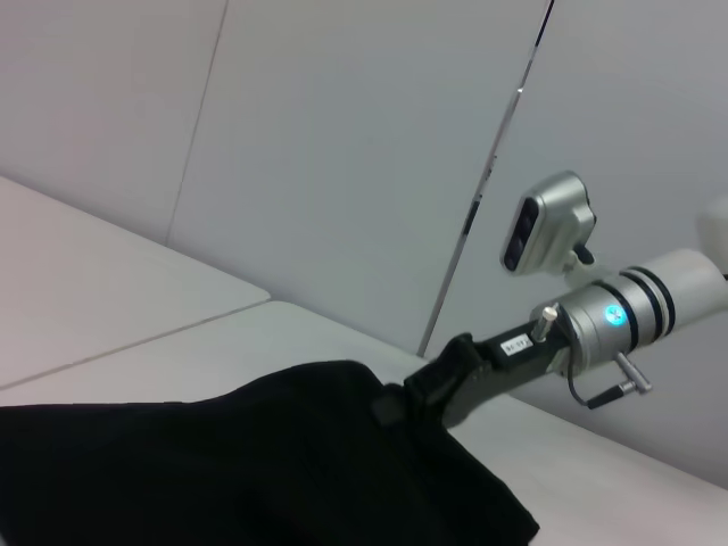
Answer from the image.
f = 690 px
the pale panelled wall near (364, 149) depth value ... 33.7 in
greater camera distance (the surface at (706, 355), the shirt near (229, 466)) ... the surface at (706, 355)
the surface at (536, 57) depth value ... 30.6 in
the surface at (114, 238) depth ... 36.1 in
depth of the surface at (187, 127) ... 36.8 in
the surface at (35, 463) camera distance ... 15.8 in
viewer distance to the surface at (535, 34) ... 30.5 in
